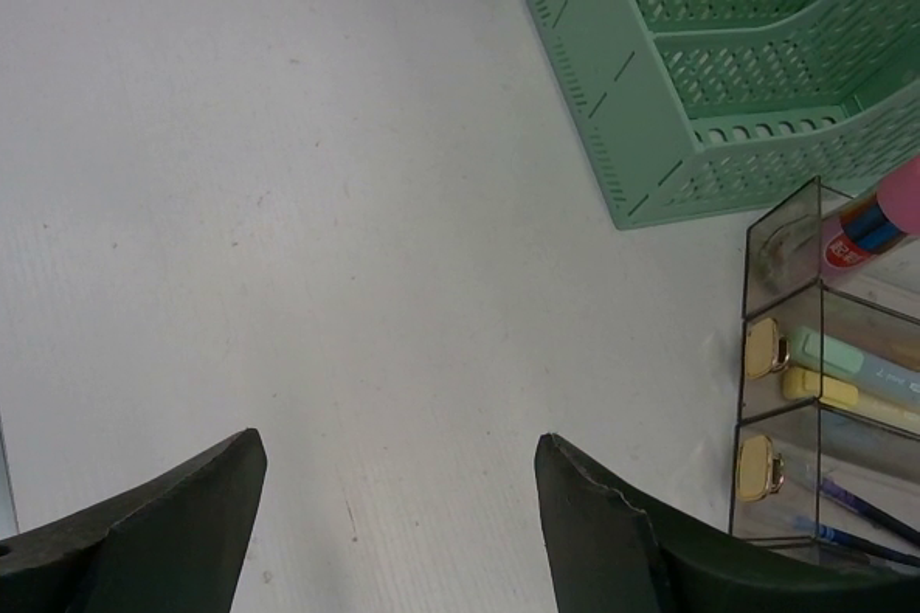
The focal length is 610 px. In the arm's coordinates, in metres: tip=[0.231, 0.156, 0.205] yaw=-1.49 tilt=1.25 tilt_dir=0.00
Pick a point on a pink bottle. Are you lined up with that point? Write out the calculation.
Pink bottle: pixel (880, 221)
Where the gripper would land if it went straight down: (323, 529)
Offset right in the picture ≈ 0.306 m
Offset up in the picture ≈ 0.179 m
Picture right, in the arm's axes = (cos(yaw), sin(yaw)) = (cos(-1.49), sin(-1.49)) = (0.081, -0.997)
Picture up, in the arm's axes = (-sin(yaw), cos(yaw)) = (0.997, 0.081)
Move = offset right × picture right + offset up × picture up = 0.306 × (0.081, -0.997) + 0.179 × (0.997, 0.081) = (0.203, -0.291) m
Target = tip + move = (0.231, 0.156) + (0.203, -0.291) = (0.434, -0.135) m
Distance to move = √(0.203² + (-0.291)²) = 0.355 m
Lined up (within 0.02 m)? 0.355 ≥ 0.02, so no
